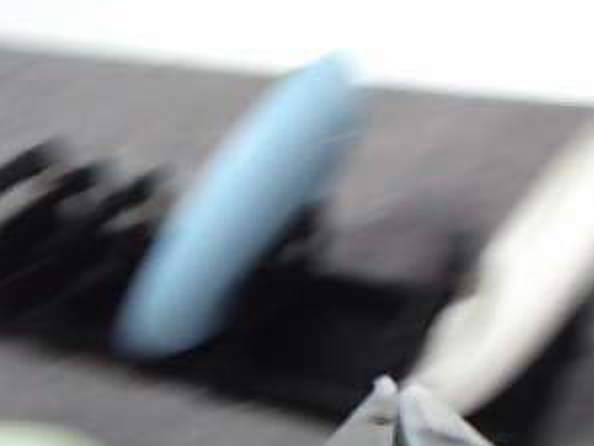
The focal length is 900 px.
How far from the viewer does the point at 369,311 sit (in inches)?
22.55

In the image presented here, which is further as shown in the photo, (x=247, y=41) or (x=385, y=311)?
(x=247, y=41)

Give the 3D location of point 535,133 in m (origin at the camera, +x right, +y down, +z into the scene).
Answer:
(0.206, -0.078, 0.764)

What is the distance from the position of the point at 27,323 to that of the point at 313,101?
10.02 inches

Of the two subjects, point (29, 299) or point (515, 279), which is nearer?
point (515, 279)

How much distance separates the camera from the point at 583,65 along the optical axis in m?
0.791

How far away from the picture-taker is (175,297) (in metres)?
0.451

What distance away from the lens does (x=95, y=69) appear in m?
0.974

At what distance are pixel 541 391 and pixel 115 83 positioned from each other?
63.0cm

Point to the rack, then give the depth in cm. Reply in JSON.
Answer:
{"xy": [27, 263], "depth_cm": 60.3}

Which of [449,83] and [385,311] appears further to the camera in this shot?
[449,83]

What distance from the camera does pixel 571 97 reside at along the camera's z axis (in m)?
0.810

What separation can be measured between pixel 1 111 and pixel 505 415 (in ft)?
2.072

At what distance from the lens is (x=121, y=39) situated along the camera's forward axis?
0.992m

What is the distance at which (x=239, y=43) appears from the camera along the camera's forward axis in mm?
933

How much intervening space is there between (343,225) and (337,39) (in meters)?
0.275

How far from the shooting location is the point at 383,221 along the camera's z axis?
26.50 inches

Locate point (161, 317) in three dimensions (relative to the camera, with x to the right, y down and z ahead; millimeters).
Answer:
(-68, 48, 465)
